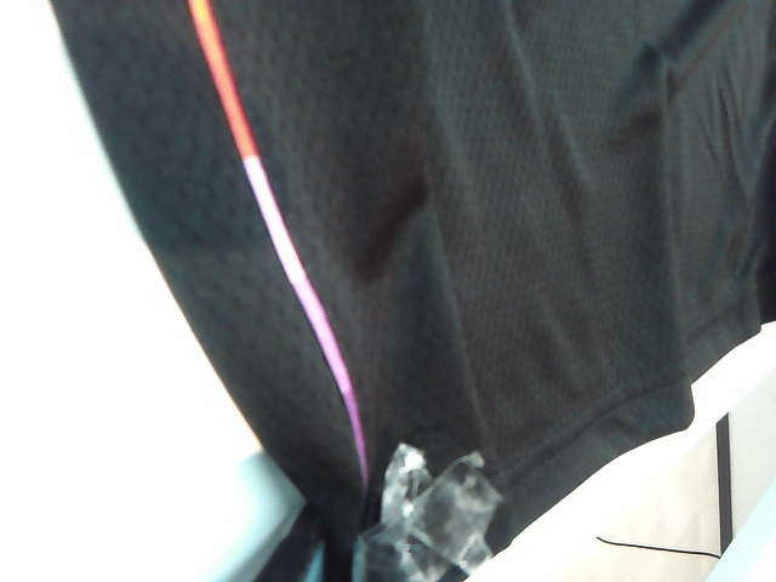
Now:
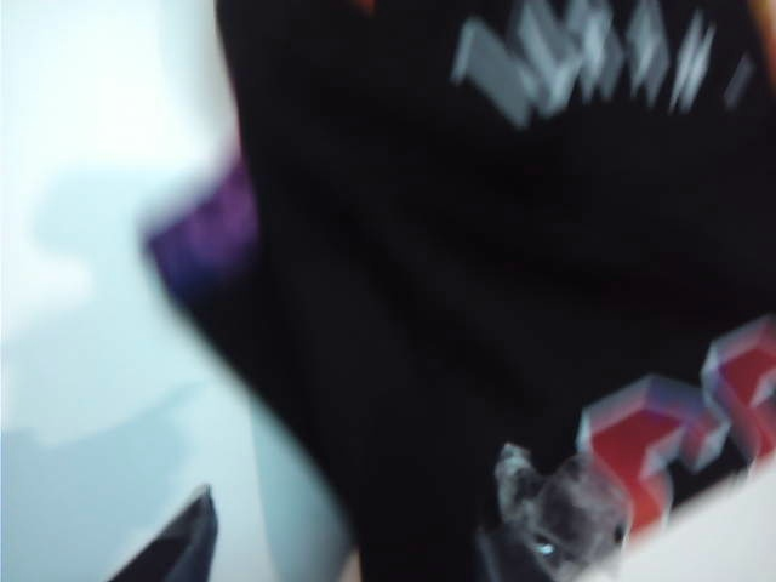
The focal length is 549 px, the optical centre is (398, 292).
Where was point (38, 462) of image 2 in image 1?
out of view
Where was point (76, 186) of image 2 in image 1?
out of view
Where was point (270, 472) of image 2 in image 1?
out of view
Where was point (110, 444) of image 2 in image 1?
out of view
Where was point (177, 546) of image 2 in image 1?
on the gripper
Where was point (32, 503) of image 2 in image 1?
out of view
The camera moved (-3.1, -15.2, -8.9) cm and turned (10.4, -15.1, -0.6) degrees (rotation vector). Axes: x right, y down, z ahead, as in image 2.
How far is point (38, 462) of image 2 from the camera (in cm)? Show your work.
Same point in image 1: out of view, so can't triangulate
Estimated depth ≈ 13.7 cm
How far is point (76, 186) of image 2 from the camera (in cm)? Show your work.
Same point in image 1: out of view, so can't triangulate
Estimated depth ≈ 15.0 cm
